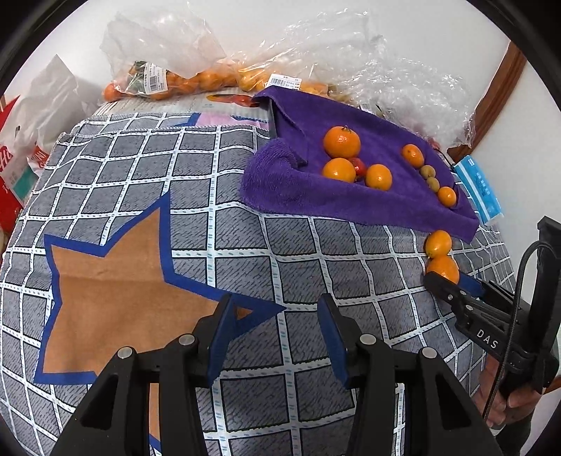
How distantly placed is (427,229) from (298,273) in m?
0.18

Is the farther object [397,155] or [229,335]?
[397,155]

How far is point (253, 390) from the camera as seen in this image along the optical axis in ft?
0.33

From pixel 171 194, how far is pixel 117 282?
0.272ft

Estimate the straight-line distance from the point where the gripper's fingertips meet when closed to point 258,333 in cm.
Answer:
2.4

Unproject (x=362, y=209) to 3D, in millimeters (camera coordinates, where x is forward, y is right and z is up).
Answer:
(180, 76, 30)

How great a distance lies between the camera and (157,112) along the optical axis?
21.5 cm

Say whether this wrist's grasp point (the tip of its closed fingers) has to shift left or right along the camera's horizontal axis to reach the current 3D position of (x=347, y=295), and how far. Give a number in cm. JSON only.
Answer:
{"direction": "right", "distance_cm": 5.2}

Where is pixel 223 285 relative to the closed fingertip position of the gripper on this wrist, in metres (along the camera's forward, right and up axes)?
(0.001, -0.033, 0.009)

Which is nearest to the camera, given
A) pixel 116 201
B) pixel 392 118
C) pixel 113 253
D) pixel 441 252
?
pixel 113 253

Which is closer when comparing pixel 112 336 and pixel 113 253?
pixel 112 336

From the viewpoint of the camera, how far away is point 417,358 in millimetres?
62

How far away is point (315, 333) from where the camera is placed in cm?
12.8

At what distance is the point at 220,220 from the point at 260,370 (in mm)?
104

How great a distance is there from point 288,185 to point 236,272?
0.07 meters

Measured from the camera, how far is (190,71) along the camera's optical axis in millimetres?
210

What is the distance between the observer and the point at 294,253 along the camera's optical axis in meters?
0.16

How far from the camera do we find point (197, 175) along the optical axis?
17.4 centimetres

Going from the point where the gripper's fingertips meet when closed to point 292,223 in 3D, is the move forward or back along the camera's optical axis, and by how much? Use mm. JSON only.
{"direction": "forward", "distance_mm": 42}

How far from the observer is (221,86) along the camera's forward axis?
0.944 ft

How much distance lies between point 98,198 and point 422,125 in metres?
0.52

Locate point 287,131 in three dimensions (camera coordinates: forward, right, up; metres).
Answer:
(0.233, 0.013, 0.134)

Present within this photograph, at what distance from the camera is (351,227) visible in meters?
0.19

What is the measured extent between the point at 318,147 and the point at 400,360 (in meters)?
0.23

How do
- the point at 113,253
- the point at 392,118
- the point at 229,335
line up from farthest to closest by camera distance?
the point at 392,118
the point at 113,253
the point at 229,335

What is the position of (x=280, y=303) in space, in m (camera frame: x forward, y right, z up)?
(0.132, 0.002, -0.037)

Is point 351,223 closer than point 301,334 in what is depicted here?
No
